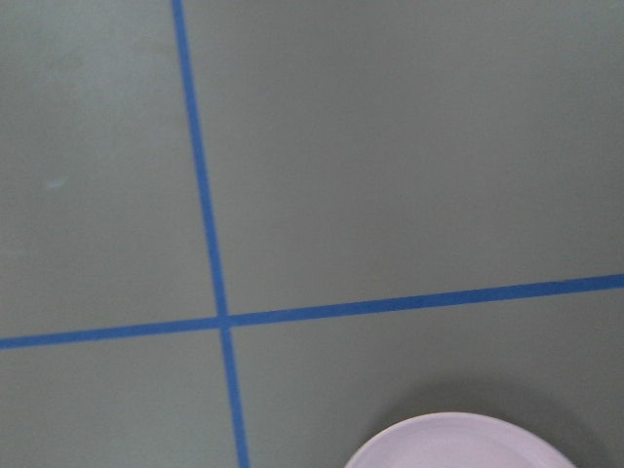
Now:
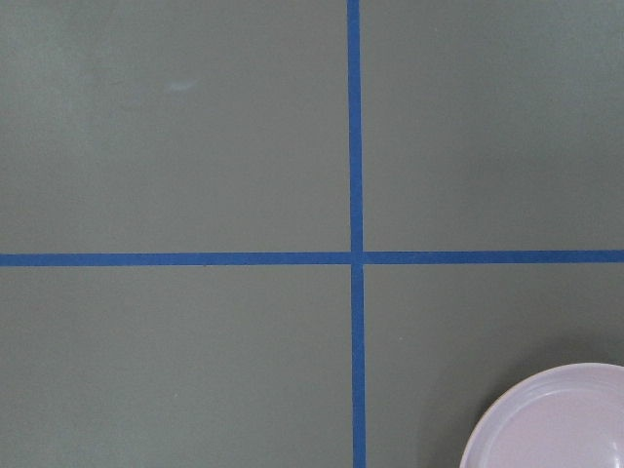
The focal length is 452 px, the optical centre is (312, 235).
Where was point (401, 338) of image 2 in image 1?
[273, 394]
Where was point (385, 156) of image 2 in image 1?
[238, 223]
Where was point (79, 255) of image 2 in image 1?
out of view
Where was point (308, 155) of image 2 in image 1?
[171, 231]
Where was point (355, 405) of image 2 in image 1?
[240, 458]
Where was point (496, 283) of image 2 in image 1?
[356, 334]
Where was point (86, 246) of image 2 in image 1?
out of view
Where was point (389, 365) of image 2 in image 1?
[265, 420]
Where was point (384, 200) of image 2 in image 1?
[242, 265]
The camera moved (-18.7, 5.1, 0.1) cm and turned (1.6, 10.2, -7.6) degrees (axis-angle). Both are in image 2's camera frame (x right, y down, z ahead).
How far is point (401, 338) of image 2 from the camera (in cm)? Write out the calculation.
In image 1: (273, 394)
Lens distortion: small
Corrected for the turn = (273, 394) rotated by (-1.6, -10.2, 7.6) degrees = (166, 402)
Shift in x = 166 − 401 = -235 px
Pixels from centre = 166 − 312 = -146 px
Depth = (focal length × move right − pixels from centre × move ahead) / shift = (452 × (-18.7) − (-146) × 0.1) / (-235) = (-8452.4 − (-14.6)) / (-235) = -8437.8 / (-235) = 35.9 cm
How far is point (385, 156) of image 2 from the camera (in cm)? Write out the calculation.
In image 1: (238, 223)
Lens distortion: small
Corrected for the turn = (238, 223) rotated by (-1.6, -10.2, 7.6) degrees = (154, 220)
Shift in x = 154 − 385 = -231 px
Pixels from centre = 154 − 312 = -158 px
Depth = (focal length × move right − pixels from centre × move ahead) / shift = (452 × (-18.7) − (-158) × 0.1) / (-231) = (-8452.4 − (-15.8)) / (-231) = -8436.6 / (-231) = 36.5 cm
